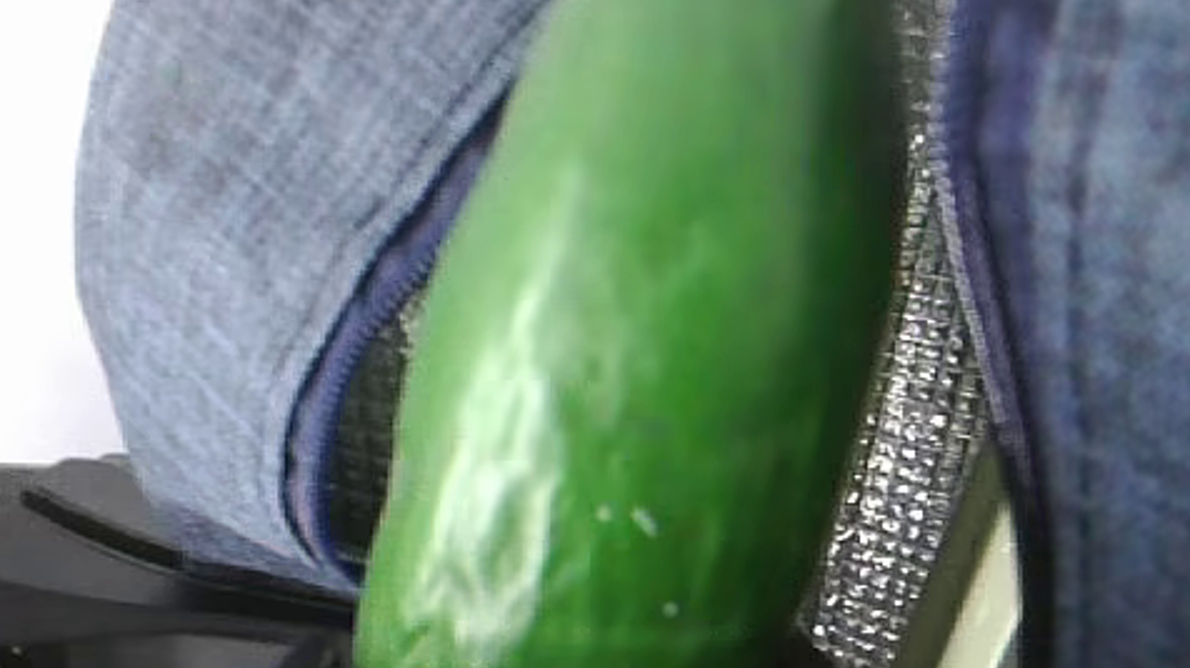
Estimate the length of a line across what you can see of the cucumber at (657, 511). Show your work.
True size ≈ 3.5 cm
Endpoints: (392, 447), (818, 550)
Apparent size = √((818 − 392)² + (550 − 447)²) = 438 px
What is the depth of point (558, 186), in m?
0.086
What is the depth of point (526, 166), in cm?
8.8
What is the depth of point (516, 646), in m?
0.093
